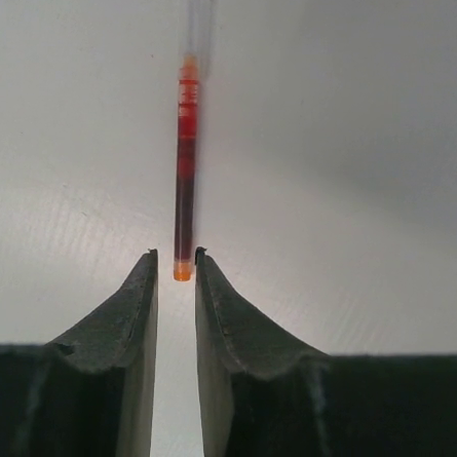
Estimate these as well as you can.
Question: What's the lateral misalignment of the pen cap at 198,35 relative to the jaws?
Answer: right 0.010 m

Question: how much further forward from the gripper tips to the pen cap at 198,35
(A) 0.220 m (B) 0.125 m
Answer: B

